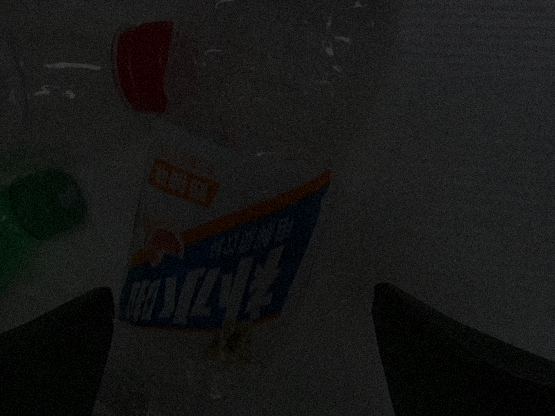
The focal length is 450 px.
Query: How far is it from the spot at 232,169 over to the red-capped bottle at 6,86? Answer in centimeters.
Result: Close to 10.4 cm.
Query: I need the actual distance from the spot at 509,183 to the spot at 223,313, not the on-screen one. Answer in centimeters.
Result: About 11.7 cm, straight-line.
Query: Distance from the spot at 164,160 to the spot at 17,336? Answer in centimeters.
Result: Around 6.3 cm.
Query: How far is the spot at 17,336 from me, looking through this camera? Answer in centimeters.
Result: 9.6 cm, roughly.
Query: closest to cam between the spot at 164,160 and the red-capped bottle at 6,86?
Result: The spot at 164,160 is closer.
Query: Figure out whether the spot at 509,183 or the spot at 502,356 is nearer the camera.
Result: That would be the spot at 502,356.
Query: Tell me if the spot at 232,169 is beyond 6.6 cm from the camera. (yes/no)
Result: yes
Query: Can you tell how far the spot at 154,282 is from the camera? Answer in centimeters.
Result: Close to 14.1 cm.
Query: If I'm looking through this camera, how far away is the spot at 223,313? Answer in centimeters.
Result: Somewhere near 13.8 cm.
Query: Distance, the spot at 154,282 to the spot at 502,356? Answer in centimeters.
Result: roughly 9.9 cm
